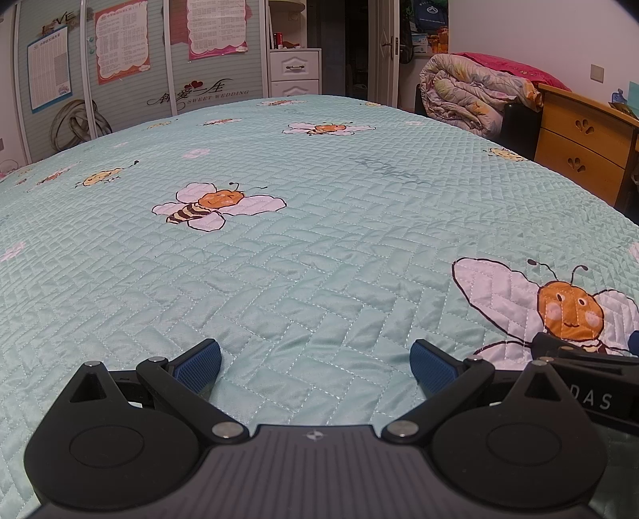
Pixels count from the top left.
[request] Let me know the depth of pixel (378, 136). (in m)
[reply] It's 0.52m away.
[request] Let me know the depth of pixel (84, 140). (in m)
[reply] It's 1.60m away.
[request] Let me know the depth of pixel (366, 56). (in m)
[reply] It's 3.47m away.
